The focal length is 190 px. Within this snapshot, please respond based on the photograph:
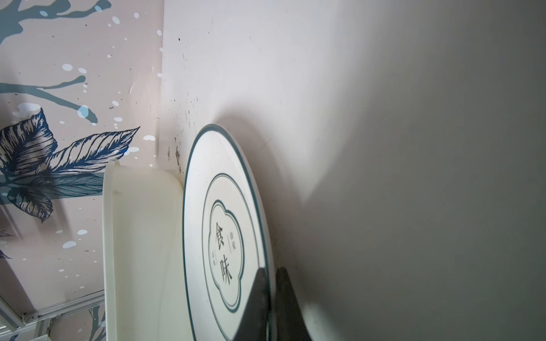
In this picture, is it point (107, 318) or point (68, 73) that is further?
point (68, 73)

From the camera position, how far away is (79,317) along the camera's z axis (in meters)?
0.759

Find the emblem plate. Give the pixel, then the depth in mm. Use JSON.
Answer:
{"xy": [225, 207], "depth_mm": 152}

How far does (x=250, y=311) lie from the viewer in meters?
0.068

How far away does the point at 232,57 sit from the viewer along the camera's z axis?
0.472 ft

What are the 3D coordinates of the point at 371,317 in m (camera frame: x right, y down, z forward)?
(0.035, 0.050, 0.068)

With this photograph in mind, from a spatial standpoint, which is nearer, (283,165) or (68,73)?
(283,165)

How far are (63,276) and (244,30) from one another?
3.332 ft

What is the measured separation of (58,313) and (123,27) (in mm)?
1005

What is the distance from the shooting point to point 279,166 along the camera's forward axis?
0.104 meters

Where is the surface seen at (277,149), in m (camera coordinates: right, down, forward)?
(0.003, -0.009, 0.104)

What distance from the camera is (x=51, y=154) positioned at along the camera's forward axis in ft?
1.443

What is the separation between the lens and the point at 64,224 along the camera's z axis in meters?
0.561

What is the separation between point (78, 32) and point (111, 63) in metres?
0.058

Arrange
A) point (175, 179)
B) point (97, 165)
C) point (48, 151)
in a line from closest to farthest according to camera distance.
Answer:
point (175, 179), point (48, 151), point (97, 165)

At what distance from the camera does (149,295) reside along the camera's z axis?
0.219 meters

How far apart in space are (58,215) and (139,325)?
1.838ft

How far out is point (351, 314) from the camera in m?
0.074
